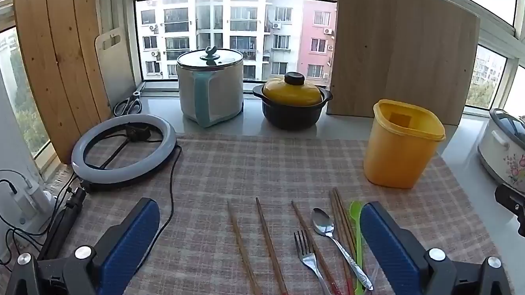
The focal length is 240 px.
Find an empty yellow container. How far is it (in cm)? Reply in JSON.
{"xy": [400, 146], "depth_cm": 36.8}
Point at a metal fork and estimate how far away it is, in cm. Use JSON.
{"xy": [311, 262], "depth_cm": 30.2}
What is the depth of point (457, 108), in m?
0.641
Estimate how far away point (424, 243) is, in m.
0.311
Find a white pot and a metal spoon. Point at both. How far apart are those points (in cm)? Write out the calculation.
White pot: pixel (213, 87), depth ≈ 53.0 cm
Metal spoon: pixel (335, 243), depth ≈ 33.0 cm
Gap in the image plane ≈ 34.7 cm
Depth gap = 53.0 - 33.0 = 20.0 cm
Straight-line distance = √(gap in the image plane² + depth gap²) = √(34.7² + 20.0²) = 40.1 cm
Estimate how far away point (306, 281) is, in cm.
28.0
